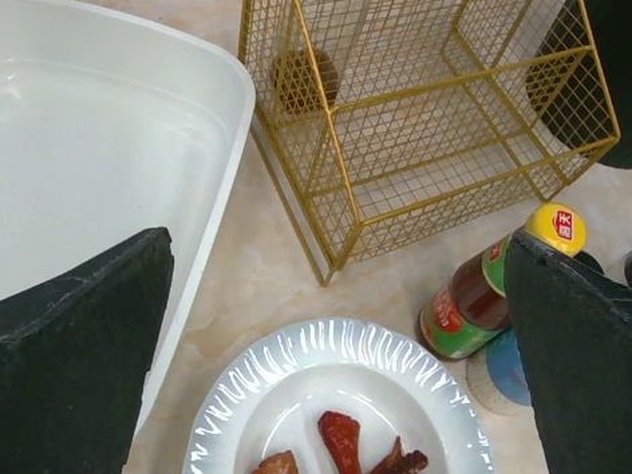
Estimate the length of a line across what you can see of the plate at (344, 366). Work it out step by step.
Real size ~ 19.0 cm
Edges: (202, 405), (471, 405)
Apparent size = 471 - 202 = 269 px
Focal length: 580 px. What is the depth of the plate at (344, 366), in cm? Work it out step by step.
Distance = focal length * real size / apparent size = 580 * 19.0 / 269 = 41.0 cm
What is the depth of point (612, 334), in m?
0.091
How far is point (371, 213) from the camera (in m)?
0.534
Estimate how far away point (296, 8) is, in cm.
40.1
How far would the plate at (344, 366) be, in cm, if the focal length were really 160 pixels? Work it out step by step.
Distance = focal length * real size / apparent size = 160 * 19.0 / 269 = 11.3 cm
